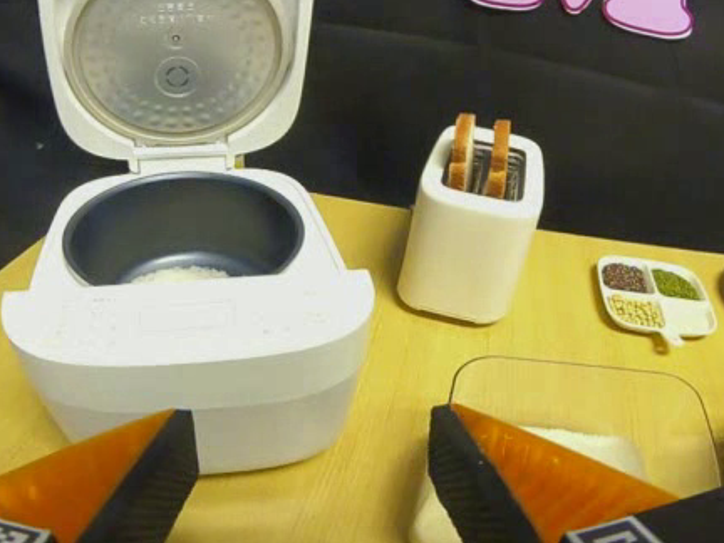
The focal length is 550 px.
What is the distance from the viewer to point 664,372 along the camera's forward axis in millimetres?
521

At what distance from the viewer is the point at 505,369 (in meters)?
0.53

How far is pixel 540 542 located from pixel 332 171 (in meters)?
0.76

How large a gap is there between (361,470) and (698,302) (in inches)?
19.21

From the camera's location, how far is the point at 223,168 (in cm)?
50.6

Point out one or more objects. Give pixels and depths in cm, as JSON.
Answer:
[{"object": "divided dish", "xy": [656, 299], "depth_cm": 60.5}, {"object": "toaster", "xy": [473, 232], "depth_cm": 49.6}, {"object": "rice cooker", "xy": [186, 315], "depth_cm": 27.7}]

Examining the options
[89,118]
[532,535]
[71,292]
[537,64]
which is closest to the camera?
[532,535]

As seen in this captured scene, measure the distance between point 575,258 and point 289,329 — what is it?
0.54 meters

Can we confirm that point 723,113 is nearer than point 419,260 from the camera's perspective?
No

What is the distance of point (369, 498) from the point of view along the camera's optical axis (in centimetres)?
39.3

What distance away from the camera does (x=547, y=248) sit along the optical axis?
717mm

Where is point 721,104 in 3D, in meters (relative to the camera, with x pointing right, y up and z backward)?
(0.566, 0.253, -0.655)

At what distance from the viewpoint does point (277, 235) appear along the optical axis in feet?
1.52

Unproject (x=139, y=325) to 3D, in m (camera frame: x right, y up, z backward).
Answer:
(-0.116, -0.037, -0.268)

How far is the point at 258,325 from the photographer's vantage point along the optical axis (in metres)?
0.28

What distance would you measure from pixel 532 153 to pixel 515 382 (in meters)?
0.29

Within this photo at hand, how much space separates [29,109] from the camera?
75.9 centimetres

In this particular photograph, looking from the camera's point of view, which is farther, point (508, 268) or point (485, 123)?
point (485, 123)
